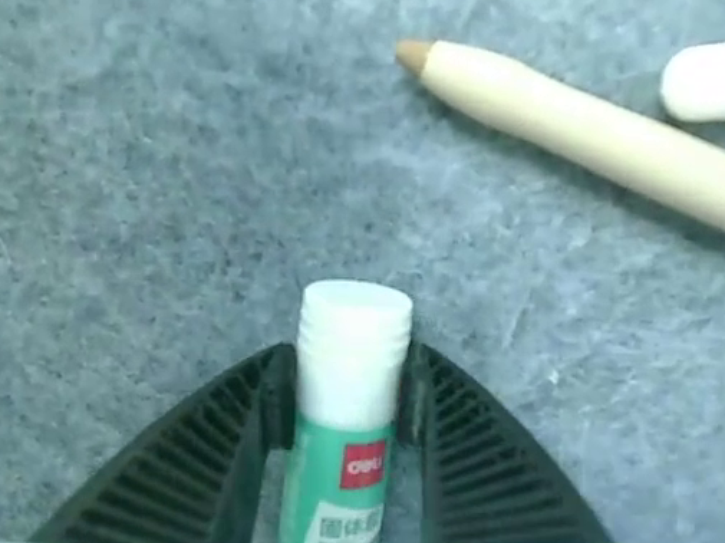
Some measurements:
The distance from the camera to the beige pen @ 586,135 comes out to 0.101 metres.
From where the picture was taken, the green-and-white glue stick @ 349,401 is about 0.110 metres away.
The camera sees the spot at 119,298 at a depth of 0.134 metres.
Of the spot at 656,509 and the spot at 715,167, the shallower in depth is the spot at 715,167.
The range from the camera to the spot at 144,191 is 0.127 metres.
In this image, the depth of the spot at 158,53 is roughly 0.120 metres.
